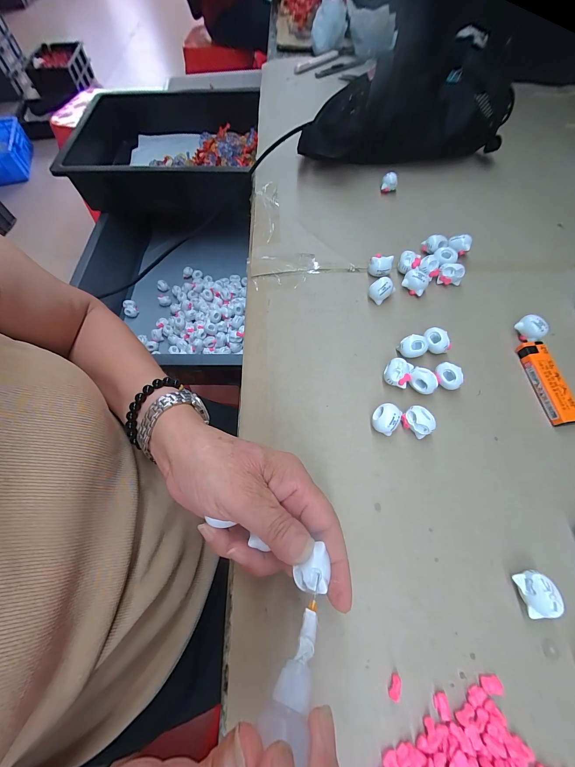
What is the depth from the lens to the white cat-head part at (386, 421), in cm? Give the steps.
Edge pixels: (396, 405), (376, 432)
Physical size across the line of sight ≈ 2.9 cm
Apparent size = √((396 - 376)² + (432 - 405)²) = 34 px
Focal length ≈ 290 px
Depth = focal length × physical size / apparent size = 290 × 2.9 / 34 = 24.7 cm
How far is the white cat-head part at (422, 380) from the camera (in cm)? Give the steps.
Edge pixels: (409, 381), (438, 381)
Physical size across the line of sight ≈ 2.7 cm
Apparent size = 438 - 409 = 29 px
Depth = focal length × physical size / apparent size = 290 × 2.7 / 29 = 27.0 cm
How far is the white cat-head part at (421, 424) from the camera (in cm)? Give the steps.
Edge pixels: (407, 409), (432, 433)
Physical size across the line of sight ≈ 3.0 cm
Apparent size = √((432 - 407)² + (433 - 409)²) = 35 px
Depth = focal length × physical size / apparent size = 290 × 3.0 / 35 = 24.9 cm
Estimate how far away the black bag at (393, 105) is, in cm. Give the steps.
Edge pixels: (300, 134), (514, 98)
Physical size across the line of sight ≈ 29.9 cm
Apparent size = √((514 - 300)² + (134 - 98)²) = 217 px
Depth = focal length × physical size / apparent size = 290 × 29.9 / 217 = 40.0 cm
